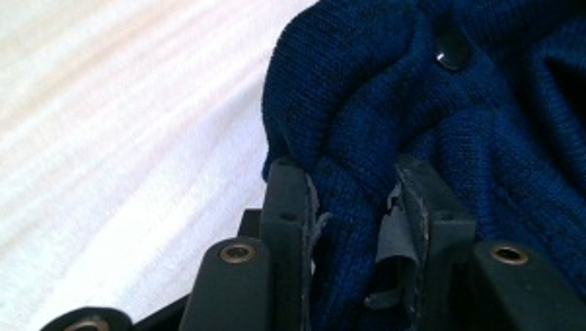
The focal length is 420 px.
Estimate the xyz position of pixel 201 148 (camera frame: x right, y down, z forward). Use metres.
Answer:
(-0.031, -0.006, 0.145)

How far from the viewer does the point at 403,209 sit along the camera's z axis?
8.6cm

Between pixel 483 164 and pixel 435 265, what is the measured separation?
28mm

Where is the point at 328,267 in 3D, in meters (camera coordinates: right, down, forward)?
(0.007, 0.020, 0.083)

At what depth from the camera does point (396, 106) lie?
0.293 ft

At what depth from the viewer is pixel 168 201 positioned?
0.14m

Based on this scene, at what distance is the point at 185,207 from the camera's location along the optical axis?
13.8cm

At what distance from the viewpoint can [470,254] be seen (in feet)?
0.22

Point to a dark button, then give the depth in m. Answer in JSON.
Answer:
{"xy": [452, 47], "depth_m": 0.095}

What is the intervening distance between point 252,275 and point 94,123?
0.363 ft

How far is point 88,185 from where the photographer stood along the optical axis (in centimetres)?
14.1

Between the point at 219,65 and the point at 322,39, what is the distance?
8.0 cm

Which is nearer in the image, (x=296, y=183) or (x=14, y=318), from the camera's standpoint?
(x=296, y=183)

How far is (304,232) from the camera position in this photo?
0.251 ft

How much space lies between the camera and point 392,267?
8.6 cm

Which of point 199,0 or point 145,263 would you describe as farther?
point 199,0

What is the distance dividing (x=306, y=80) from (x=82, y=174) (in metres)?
0.09

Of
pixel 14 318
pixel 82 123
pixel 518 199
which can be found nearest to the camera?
pixel 518 199
